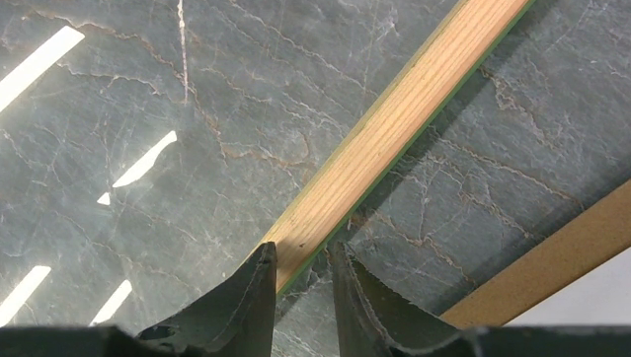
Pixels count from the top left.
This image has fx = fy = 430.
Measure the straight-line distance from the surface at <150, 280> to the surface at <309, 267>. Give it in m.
0.074

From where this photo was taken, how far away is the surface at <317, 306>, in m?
0.168

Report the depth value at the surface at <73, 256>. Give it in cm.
19.8

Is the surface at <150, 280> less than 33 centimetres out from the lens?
Yes.

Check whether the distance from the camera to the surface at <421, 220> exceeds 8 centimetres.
Yes.

